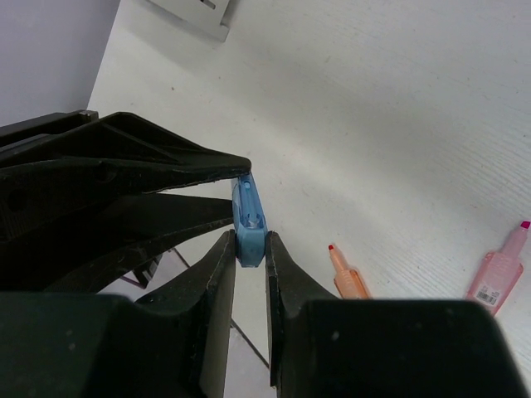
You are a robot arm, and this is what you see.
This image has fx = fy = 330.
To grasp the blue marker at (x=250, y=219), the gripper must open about 14 millimetres.
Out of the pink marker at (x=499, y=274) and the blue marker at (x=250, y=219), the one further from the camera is the pink marker.
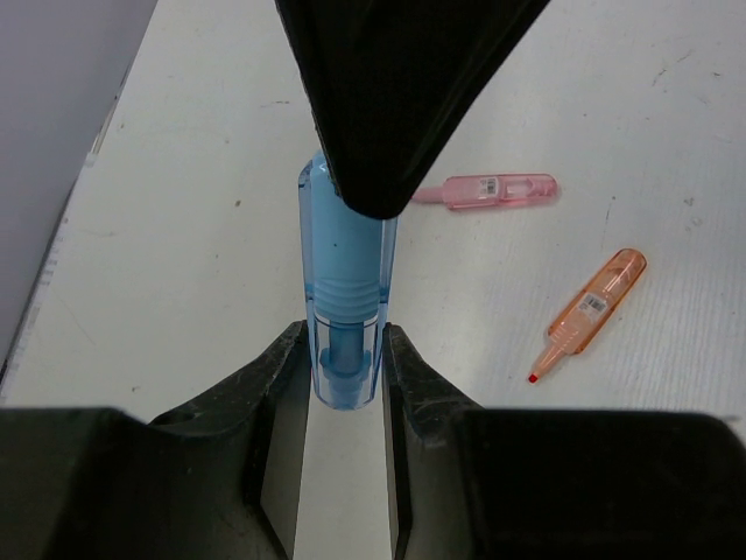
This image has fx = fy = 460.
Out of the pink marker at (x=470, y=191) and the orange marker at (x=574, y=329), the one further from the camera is the pink marker.
